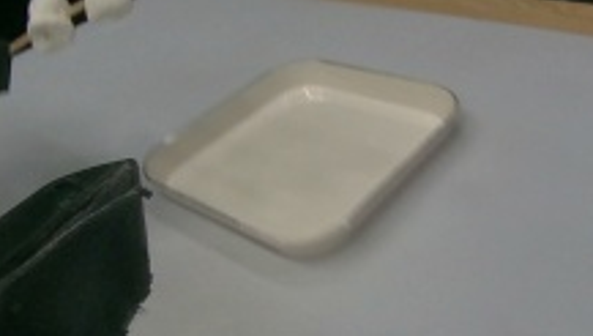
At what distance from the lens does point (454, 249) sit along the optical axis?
0.894 feet

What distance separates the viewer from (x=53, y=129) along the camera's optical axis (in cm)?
46.6

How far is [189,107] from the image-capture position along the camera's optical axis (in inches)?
17.60

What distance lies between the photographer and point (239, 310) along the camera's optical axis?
0.278 m

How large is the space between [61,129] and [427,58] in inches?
10.85

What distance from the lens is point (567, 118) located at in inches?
12.96

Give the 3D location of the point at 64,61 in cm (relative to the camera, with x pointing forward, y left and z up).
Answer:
(57.3, 21.1, 9.8)

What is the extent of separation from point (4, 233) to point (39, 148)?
404 mm

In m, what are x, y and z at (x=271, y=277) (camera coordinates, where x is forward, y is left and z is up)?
(0.288, 0.011, -0.052)

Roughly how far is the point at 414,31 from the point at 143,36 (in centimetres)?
26.5

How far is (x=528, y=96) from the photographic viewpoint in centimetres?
35.5

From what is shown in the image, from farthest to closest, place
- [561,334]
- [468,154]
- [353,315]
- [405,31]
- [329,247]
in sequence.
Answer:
[405,31] → [468,154] → [329,247] → [353,315] → [561,334]

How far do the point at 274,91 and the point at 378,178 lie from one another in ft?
0.420

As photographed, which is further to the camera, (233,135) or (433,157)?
(233,135)

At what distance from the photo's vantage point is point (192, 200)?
1.066ft

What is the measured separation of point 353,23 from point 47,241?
45.8 cm

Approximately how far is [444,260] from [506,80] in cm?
16.4

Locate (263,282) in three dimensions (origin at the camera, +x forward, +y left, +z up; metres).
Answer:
(0.287, 0.014, -0.054)

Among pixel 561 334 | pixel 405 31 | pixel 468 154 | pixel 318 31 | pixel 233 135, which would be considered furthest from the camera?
pixel 318 31

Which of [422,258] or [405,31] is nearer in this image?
[422,258]

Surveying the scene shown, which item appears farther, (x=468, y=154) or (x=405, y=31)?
(x=405, y=31)

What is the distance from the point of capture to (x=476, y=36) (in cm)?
43.4

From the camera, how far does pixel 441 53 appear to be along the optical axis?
42.6 centimetres
